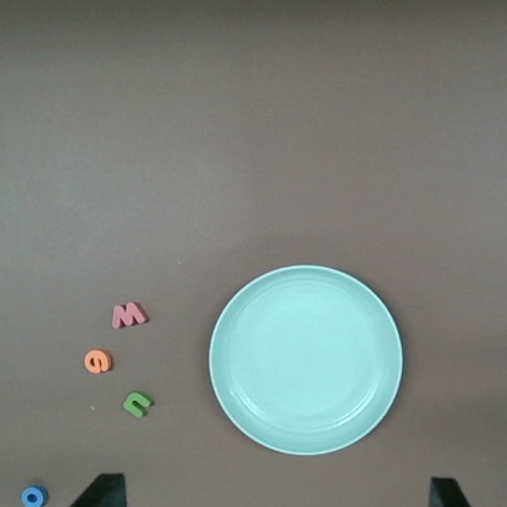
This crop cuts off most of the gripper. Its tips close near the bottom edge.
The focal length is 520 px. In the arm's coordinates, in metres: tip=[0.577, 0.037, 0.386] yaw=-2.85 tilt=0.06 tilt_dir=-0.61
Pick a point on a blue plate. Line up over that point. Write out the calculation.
Blue plate: at (305, 351)
Spot straight below the gripper: (315, 332)
Offset right in the image ≈ -0.011 m
Offset up in the image ≈ -0.021 m
Image right, in the arm's axes = (cos(yaw), sin(yaw)) = (cos(-2.85), sin(-2.85)) = (-0.958, -0.287)
Image up, in the arm's axes = (-sin(yaw), cos(yaw)) = (0.287, -0.958)
Move = offset right × image right + offset up × image up = -0.011 × (-0.958, -0.287) + (-0.021) × (0.287, -0.958) = (0.005, 0.023) m
Goal = tip + move = (0.577, 0.037) + (0.005, 0.023) = (0.582, 0.060) m
Distance to move = √(0.005² + 0.023²) = 0.024 m
Lined up before moving (within 0.02 m)? 0.024 ≥ 0.02, so no
